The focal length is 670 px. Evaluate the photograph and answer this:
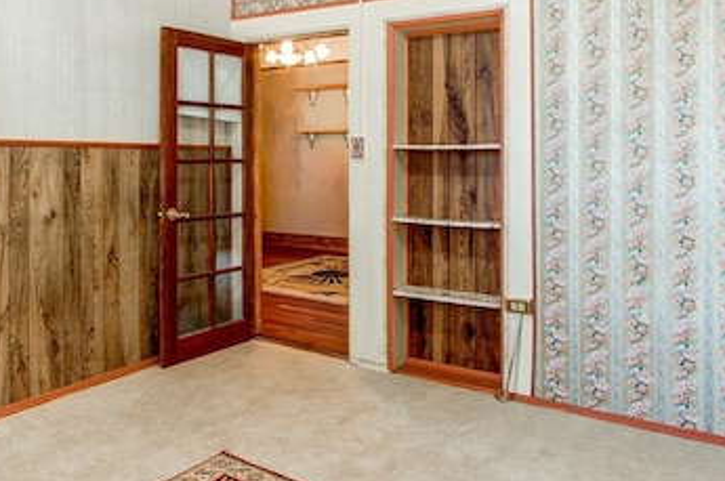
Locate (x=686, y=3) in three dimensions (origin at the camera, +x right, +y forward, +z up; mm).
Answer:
(1485, 3258, 1114)

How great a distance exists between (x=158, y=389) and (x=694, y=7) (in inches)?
130

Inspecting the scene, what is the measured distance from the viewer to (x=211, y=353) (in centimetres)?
437

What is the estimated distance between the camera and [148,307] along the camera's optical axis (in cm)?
402

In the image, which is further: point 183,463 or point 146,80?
point 146,80

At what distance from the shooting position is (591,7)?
3463 mm

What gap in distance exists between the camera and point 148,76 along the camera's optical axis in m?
3.90

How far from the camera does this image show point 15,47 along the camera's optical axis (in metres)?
3.13

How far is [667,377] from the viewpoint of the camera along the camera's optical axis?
3.45 m

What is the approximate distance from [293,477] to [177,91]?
240 centimetres

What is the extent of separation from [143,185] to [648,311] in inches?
111

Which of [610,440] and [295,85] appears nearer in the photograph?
[610,440]

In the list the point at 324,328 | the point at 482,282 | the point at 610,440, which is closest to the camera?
the point at 610,440

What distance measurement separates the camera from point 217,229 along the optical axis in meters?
4.44

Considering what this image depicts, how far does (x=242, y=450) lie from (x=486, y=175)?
2.15 m

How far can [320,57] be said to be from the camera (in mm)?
7600

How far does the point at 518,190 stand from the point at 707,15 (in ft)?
3.87

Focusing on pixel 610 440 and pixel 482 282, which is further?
pixel 482 282

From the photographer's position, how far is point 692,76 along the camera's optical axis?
3288mm

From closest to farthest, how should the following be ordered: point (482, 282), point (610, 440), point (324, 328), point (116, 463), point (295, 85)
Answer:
point (116, 463), point (610, 440), point (482, 282), point (324, 328), point (295, 85)

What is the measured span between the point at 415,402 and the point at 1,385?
84.4 inches

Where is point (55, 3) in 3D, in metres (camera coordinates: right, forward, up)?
(-1.64, 3.30, 1.27)

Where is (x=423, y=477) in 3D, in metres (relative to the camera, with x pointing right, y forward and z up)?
(0.23, 2.83, -0.96)
